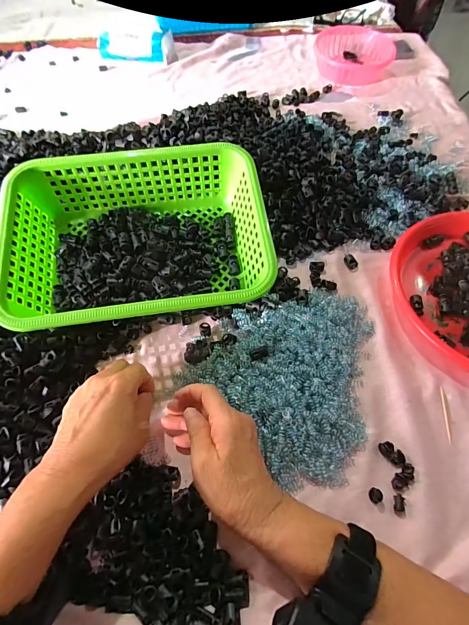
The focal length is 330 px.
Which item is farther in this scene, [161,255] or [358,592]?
[161,255]

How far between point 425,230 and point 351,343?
0.687ft

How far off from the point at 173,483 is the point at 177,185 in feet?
1.204

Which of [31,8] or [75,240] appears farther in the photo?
[31,8]

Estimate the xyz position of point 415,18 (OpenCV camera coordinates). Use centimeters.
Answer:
(60.8, -98.7, 109.2)

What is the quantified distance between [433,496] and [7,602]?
351 mm

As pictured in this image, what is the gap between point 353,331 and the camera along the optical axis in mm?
399

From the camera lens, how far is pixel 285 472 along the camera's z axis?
1.059 ft

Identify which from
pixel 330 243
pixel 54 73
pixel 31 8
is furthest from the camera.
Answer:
pixel 31 8

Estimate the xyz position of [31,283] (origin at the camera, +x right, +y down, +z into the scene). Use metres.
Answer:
(-0.238, -0.034, 0.381)

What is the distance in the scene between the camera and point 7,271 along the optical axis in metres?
0.349

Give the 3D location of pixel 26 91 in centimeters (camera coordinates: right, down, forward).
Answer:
(-47.2, -50.1, 73.8)

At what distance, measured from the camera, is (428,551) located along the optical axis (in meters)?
0.290

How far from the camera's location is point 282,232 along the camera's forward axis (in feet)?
1.536

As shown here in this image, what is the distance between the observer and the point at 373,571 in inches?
9.44

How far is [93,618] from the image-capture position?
0.883 feet

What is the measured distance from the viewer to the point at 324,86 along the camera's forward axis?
0.708m

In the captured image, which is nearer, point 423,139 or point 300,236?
point 300,236

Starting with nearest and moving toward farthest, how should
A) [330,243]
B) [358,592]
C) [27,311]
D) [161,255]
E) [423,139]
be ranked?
1. [358,592]
2. [27,311]
3. [161,255]
4. [330,243]
5. [423,139]

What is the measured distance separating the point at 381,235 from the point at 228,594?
1.517ft

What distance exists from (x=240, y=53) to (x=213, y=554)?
1011mm

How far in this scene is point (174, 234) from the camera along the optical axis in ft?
1.462

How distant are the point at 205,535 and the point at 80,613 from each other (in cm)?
11.6
